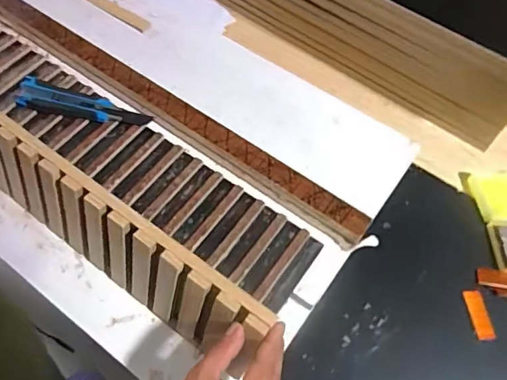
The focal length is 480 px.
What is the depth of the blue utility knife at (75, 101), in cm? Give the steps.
Edges: (18, 87), (146, 125)
Actual size parallel to the image plane ≈ 17.0 cm
Size in pixels = sqrt((146 - 18)^2 + (125 - 87)^2) = 134 px
Depth = focal length * actual size / size in pixels = 480 * 17.0 / 134 = 60.9 cm
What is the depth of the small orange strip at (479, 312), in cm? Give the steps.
Edges: (470, 290), (487, 341)
Actual size parallel to the image plane ≈ 6.1 cm
Size in pixels = sqrt((487 - 470)^2 + (341 - 290)^2) = 54 px
Depth = focal length * actual size / size in pixels = 480 * 6.1 / 54 = 54.2 cm
